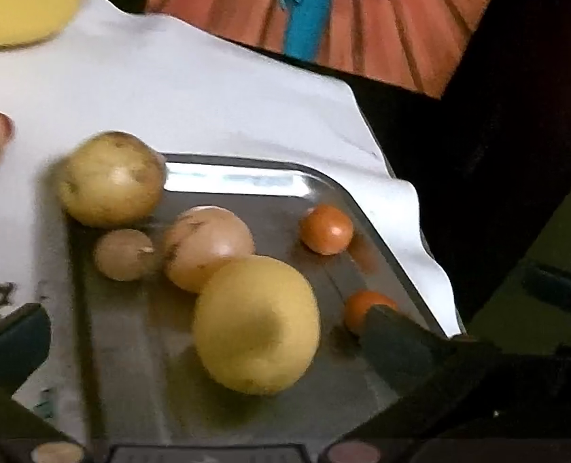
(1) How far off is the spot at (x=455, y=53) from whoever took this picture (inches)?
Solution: 35.6in
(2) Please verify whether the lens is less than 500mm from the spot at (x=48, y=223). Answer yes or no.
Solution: yes
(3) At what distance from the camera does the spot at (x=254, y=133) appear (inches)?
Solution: 16.2in
